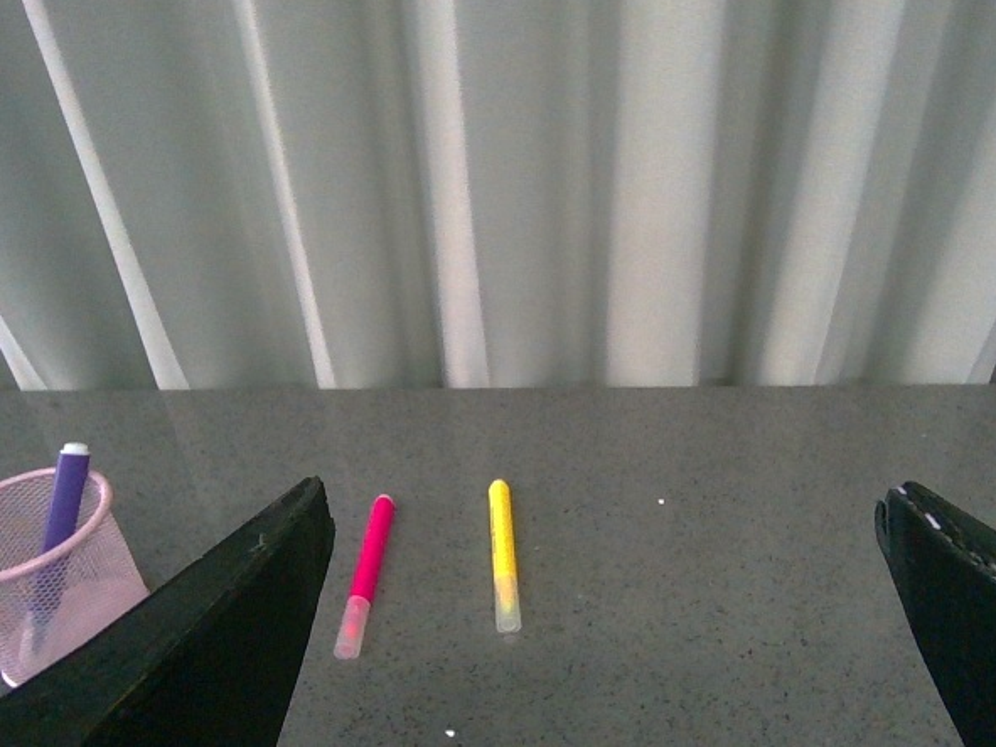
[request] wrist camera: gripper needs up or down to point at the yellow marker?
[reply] down
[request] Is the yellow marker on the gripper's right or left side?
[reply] left
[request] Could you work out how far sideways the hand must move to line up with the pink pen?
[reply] left 12.5 cm
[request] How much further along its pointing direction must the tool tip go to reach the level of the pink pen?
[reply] about 23.6 cm
